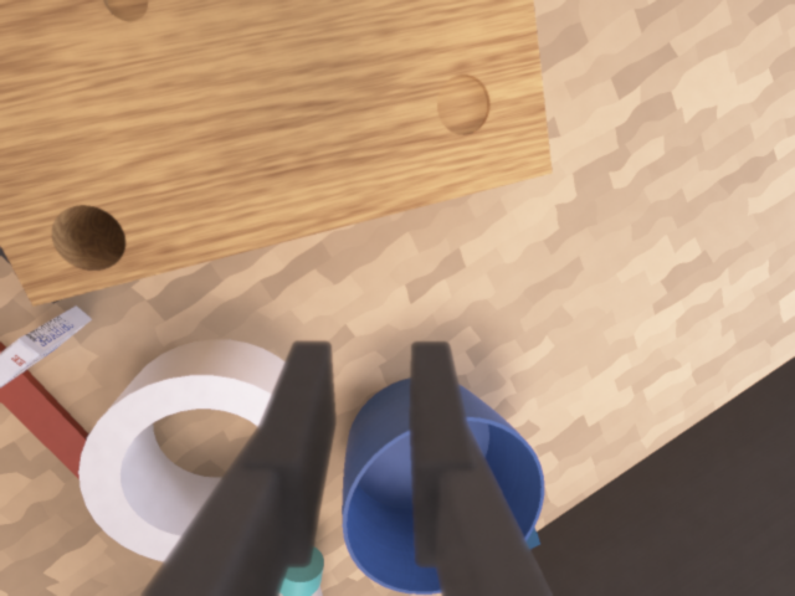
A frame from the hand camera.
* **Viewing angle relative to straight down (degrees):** 19
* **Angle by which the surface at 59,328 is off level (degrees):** 90
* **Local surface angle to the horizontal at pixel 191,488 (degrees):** 90
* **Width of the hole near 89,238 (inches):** 0.9
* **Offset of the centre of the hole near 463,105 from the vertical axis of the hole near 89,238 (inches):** 5.9
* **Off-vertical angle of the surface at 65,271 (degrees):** 89
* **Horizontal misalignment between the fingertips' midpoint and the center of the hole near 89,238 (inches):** 3.6
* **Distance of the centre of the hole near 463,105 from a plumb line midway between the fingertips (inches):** 3.4
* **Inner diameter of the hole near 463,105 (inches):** 0.9
